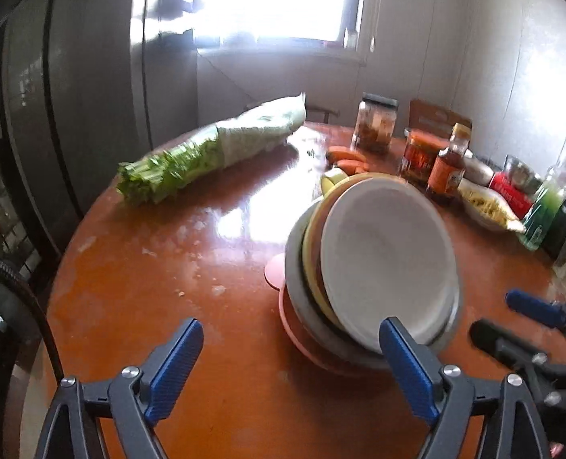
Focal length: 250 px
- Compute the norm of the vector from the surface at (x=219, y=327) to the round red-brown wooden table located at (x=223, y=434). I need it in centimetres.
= 9.0
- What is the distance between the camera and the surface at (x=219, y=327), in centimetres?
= 19.0
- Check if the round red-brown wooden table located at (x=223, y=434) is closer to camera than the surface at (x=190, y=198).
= yes
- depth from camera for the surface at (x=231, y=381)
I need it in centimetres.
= 15.4
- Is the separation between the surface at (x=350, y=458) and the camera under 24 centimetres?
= yes
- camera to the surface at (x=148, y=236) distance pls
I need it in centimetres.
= 27.0
